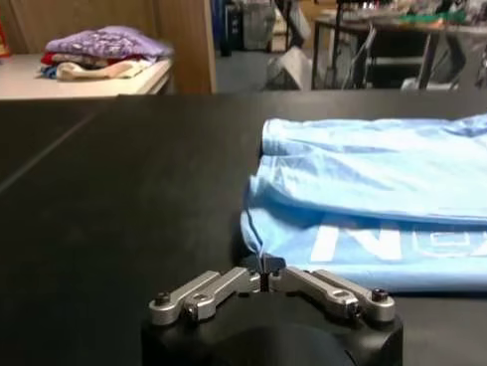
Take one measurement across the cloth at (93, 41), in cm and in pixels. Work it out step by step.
Real size ≈ 28.9 cm
Endpoints: (51, 41), (161, 43)
Apparent size = √((161 − 51)² + (43 − 41)²) = 110 px
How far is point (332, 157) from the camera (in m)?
0.331
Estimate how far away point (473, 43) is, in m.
1.486
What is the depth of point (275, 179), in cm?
29.7
